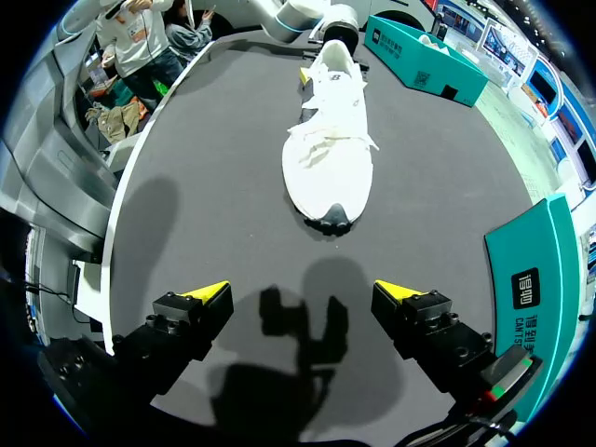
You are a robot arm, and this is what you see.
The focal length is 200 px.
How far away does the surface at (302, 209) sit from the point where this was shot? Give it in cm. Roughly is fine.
around 21 centimetres

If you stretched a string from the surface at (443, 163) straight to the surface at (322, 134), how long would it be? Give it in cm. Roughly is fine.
around 24 centimetres

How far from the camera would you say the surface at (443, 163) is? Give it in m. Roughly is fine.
around 0.28 metres

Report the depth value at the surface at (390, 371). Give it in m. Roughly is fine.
around 0.16 metres

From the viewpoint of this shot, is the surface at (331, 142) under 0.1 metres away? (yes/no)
no

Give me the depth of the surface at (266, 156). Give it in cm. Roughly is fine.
around 27 centimetres

